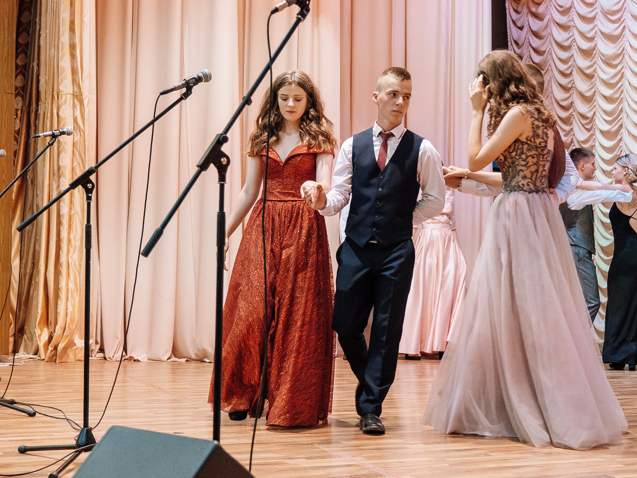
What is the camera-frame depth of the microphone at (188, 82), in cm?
381.0
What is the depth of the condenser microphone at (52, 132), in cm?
508.0
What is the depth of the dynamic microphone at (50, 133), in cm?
508.0
